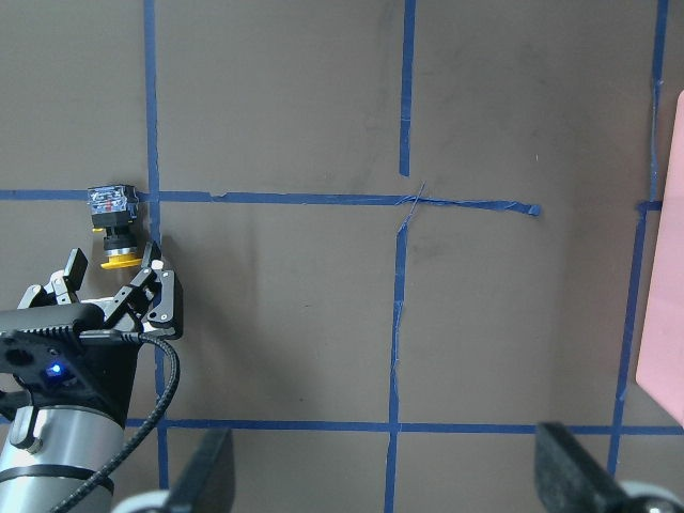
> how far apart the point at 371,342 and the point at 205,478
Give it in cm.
40 centimetres
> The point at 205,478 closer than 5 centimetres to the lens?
No
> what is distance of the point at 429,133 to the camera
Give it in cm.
47 centimetres
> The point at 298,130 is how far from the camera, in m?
0.47 metres
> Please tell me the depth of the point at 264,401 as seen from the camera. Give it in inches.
20 inches
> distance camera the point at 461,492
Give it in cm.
53 centimetres
